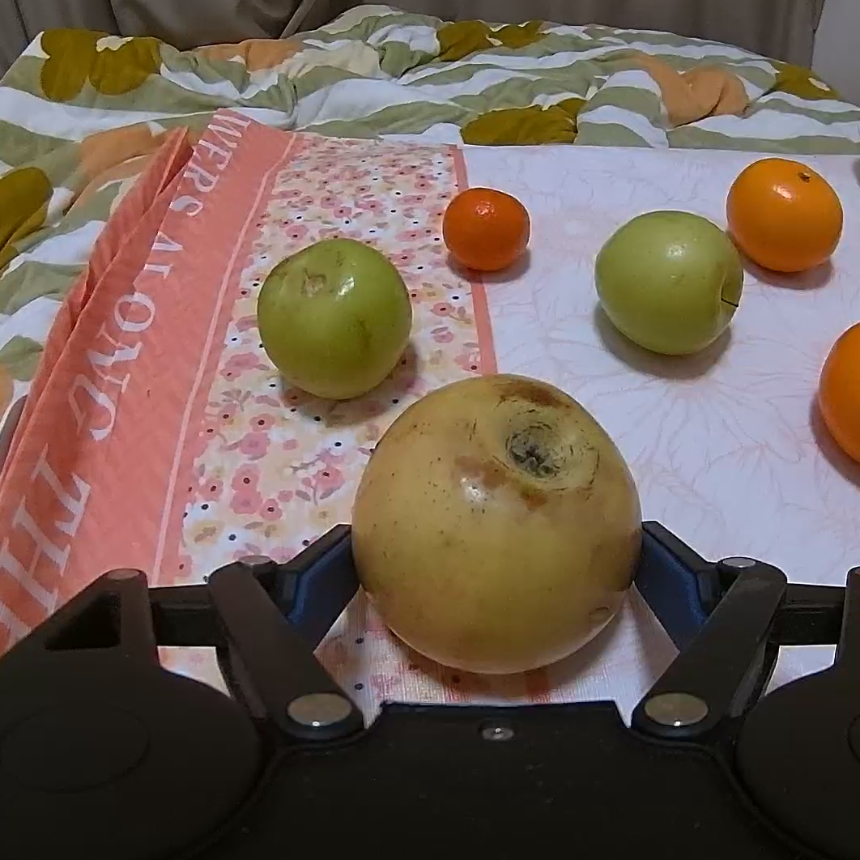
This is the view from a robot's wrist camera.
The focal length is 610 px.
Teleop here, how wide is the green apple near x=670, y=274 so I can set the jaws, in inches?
Something like 2.0 in.

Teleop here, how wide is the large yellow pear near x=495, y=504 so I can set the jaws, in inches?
Something like 2.5 in.

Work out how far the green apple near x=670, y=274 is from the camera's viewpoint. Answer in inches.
Roughly 7.7 in.

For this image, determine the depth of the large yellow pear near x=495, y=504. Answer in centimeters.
11.3 cm or so.

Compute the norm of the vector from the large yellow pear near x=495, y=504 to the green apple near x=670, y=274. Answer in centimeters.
approx 11.9 cm

